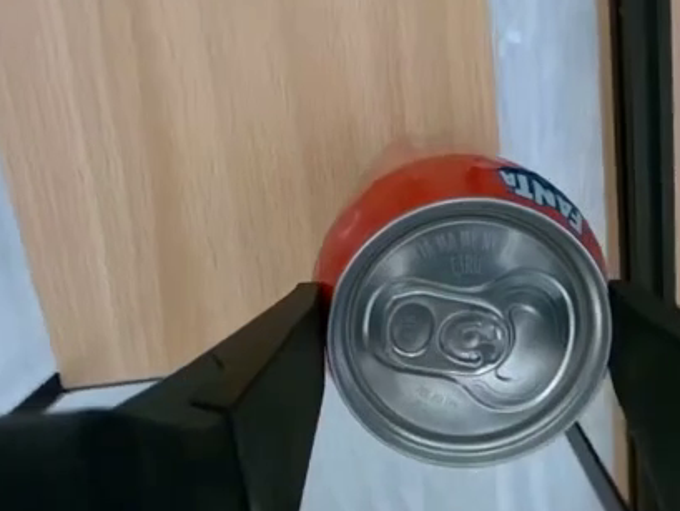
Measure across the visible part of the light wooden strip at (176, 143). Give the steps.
True size ≈ 19.3 cm
Endpoints: (2, 156), (495, 122)
Size in the image = √((495 − 2)² + (156 − 122)²) = 494 px
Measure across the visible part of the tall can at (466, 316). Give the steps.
True size ≈ 6.1 cm
Endpoints: (444, 155), (487, 464)
Size in the image = √((487 − 444)² + (464 − 155)²) = 312 px
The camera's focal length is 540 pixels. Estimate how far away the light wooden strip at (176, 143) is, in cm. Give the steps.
Distance from the camera = focal length × true size / size in the image = 540 × 19.3 / 494 = 21.1 cm
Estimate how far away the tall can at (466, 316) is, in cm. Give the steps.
Distance from the camera = focal length × true size / size in the image = 540 × 6.1 / 312 = 10.6 cm
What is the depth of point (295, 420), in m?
0.082
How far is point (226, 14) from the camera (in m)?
0.201
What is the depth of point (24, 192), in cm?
21.2
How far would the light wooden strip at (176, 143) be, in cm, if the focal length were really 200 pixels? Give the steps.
Distance from the camera = focal length × true size / size in the image = 200 × 19.3 / 494 = 7.8 cm
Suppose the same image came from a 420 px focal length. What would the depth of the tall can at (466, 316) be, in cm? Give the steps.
Distance from the camera = focal length × true size / size in the image = 420 × 6.1 / 312 = 8.2 cm
